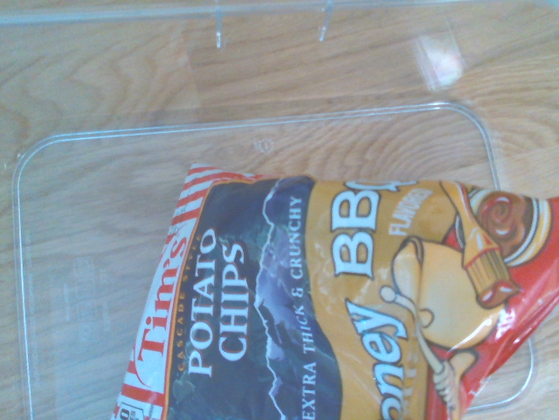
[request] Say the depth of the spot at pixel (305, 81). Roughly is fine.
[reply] Its depth is about 28 cm.
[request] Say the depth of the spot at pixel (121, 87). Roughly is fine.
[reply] Its depth is about 27 cm.
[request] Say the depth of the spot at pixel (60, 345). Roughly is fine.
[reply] Its depth is about 24 cm.
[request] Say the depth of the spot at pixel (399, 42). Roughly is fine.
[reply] Its depth is about 30 cm.
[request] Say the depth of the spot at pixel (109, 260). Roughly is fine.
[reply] Its depth is about 25 cm.
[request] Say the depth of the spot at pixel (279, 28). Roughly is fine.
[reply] Its depth is about 29 cm.
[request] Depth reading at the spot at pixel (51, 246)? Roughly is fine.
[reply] 25 cm or so.
